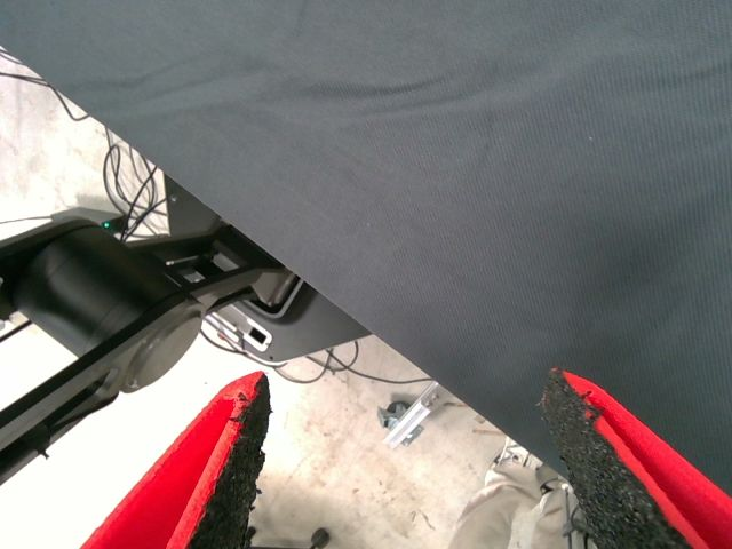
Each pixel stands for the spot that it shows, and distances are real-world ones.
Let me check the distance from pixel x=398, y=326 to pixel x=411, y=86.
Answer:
about 3.6 in
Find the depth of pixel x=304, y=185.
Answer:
about 6.8 in
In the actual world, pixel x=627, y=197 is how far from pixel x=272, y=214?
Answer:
about 5.1 in
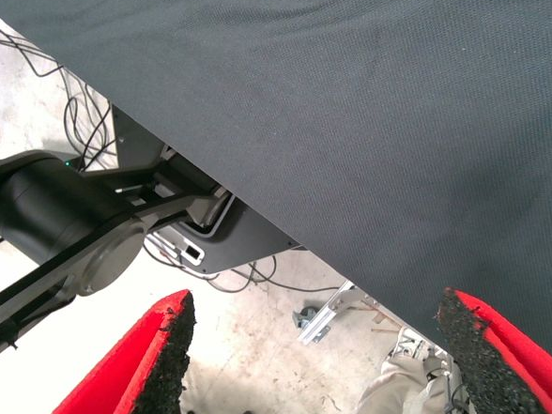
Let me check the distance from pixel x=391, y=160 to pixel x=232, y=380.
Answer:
about 72.6 in
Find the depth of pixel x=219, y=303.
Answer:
about 62.0 in
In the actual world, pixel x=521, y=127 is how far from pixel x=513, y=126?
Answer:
about 0.1 in
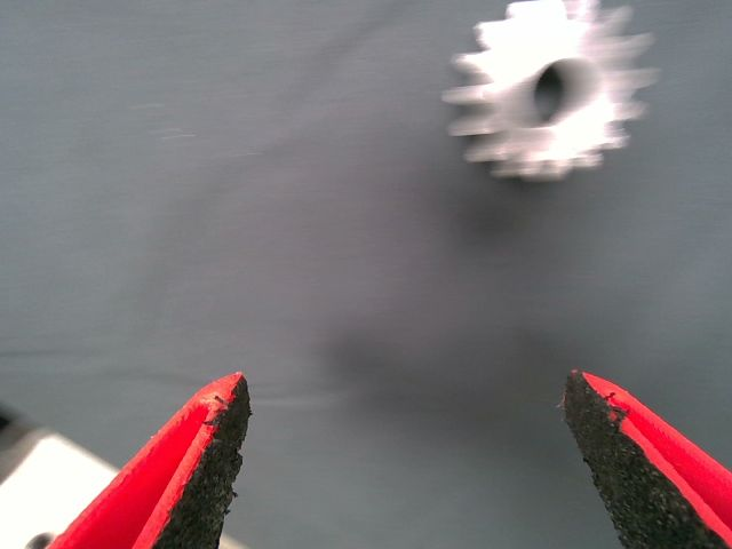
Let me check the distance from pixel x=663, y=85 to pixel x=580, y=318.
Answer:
about 3.0 in
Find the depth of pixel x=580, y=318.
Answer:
about 6.0 in
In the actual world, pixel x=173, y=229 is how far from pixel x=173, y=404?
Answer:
about 3.3 in
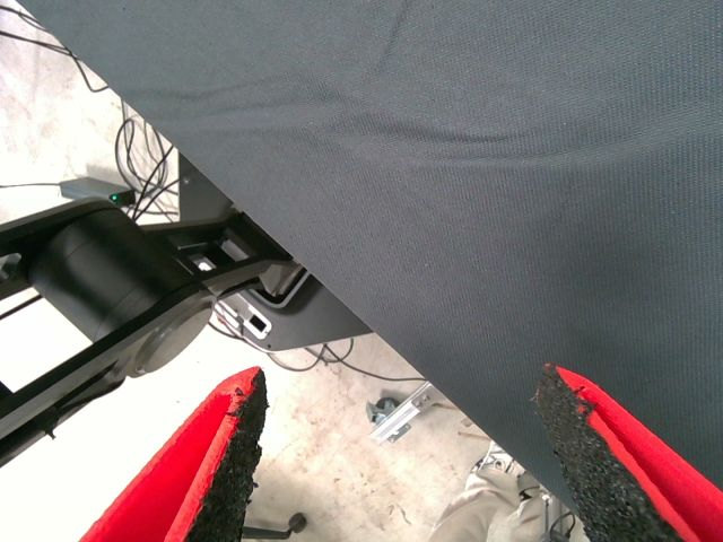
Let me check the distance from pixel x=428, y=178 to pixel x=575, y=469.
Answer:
about 4.1 in
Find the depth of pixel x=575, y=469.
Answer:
about 3.3 in
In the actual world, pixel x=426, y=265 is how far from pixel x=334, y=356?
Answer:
about 51.0 in
